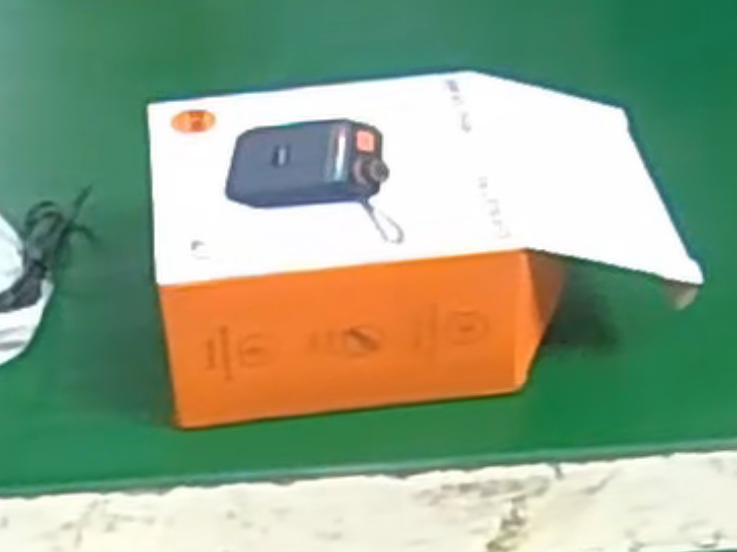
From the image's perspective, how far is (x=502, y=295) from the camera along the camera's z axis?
0.452 m

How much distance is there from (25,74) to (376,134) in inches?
17.60

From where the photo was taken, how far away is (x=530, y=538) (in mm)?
426

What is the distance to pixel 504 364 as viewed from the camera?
18.36 inches

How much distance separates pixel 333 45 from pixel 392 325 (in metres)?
0.461

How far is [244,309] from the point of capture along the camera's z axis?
17.41 inches

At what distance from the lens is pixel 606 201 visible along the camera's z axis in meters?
0.472

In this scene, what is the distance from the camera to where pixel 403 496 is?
0.439 metres

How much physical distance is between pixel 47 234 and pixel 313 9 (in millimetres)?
376

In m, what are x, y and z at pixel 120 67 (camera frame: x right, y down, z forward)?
(-0.152, -0.127, 0.888)

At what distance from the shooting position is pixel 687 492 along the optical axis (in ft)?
1.436

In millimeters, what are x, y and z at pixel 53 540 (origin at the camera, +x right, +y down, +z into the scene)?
(-94, 79, 423)

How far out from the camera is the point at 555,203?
0.460 m

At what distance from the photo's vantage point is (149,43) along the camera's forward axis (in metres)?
0.884

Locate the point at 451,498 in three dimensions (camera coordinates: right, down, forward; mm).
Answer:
(25, 67, 439)
